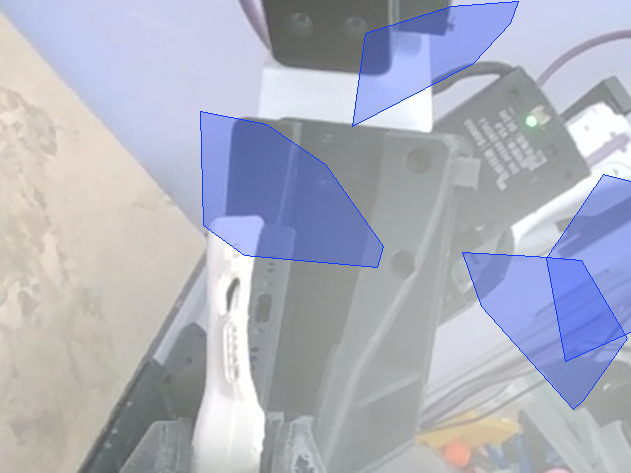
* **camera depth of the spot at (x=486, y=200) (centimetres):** 32.7
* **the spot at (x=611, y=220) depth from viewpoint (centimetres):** 58.0
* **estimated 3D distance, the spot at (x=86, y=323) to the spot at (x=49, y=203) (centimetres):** 11.1
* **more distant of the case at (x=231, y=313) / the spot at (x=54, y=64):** spot at (x=54, y=64)
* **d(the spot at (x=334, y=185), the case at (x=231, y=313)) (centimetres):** 12.7
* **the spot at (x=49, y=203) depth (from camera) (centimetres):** 63.5
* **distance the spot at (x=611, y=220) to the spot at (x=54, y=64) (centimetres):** 53.9
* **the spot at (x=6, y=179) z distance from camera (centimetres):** 60.9
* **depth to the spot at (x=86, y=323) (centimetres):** 58.7
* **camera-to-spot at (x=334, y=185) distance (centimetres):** 26.2
